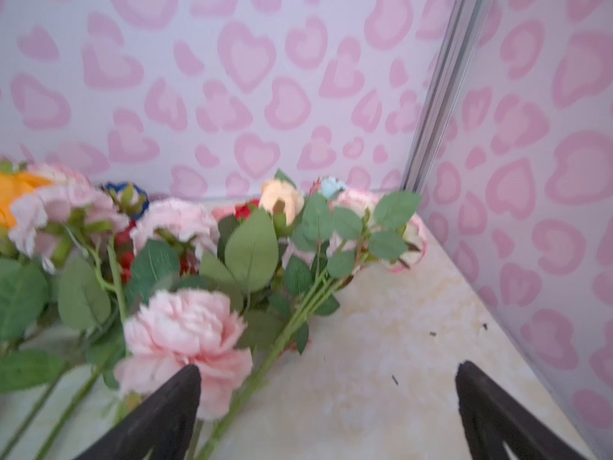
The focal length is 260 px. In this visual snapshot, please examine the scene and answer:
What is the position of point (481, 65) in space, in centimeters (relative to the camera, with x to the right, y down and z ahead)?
(24.7, -21.7, 34.3)

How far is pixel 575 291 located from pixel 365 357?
23.8 centimetres

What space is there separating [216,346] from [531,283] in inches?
14.32

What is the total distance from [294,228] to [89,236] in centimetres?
18.4

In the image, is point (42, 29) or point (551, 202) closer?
point (551, 202)

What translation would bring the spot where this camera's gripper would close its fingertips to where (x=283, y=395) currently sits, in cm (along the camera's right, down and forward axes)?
(-2.6, 8.5, 13.4)

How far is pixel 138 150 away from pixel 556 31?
0.540 metres

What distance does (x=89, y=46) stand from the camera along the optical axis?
0.326 meters

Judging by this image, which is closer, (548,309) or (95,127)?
(548,309)

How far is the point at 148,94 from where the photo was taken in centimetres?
36.2

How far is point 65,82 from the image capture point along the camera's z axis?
0.342m

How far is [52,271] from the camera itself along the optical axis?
24.4 cm

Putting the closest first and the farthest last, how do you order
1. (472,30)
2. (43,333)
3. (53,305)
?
(53,305), (43,333), (472,30)

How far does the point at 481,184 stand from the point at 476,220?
0.167ft

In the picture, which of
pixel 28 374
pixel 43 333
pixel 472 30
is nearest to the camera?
pixel 28 374

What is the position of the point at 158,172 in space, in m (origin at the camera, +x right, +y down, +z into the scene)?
(-0.231, -0.084, 0.426)

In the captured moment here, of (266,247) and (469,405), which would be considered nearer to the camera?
(469,405)

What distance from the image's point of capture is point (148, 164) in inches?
16.34

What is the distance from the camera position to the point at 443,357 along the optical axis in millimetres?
253

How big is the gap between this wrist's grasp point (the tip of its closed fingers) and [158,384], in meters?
0.090

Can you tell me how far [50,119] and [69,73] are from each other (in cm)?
6.8

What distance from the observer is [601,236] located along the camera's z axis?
0.755 ft

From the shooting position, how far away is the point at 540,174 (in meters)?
0.280

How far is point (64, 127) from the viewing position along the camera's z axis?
37.1cm

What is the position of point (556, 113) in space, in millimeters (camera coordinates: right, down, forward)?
(273, -119, 260)

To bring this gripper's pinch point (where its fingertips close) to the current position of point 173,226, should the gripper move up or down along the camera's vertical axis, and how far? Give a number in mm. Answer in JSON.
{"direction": "up", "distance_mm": 54}

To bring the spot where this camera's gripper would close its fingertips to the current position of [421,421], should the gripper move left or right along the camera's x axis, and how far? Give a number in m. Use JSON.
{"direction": "right", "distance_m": 0.093}
